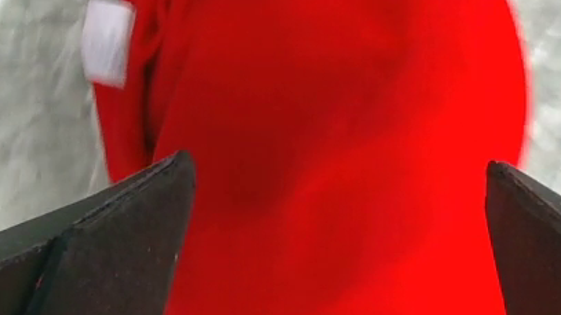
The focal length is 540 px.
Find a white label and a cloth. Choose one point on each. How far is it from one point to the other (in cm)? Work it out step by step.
White label: at (108, 24), depth ≈ 18.1 cm
Cloth: at (325, 51), depth ≈ 17.6 cm
Offset across the image ≈ 7.4 cm
Depth offset = 18.1 - 17.6 = 0.5 cm
Distance = √(offset across the image² + depth offset²) = √(7.4² + 0.5²) = 7.4 cm
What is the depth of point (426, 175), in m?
0.217
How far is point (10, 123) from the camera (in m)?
0.189
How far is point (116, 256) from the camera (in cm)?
10.4
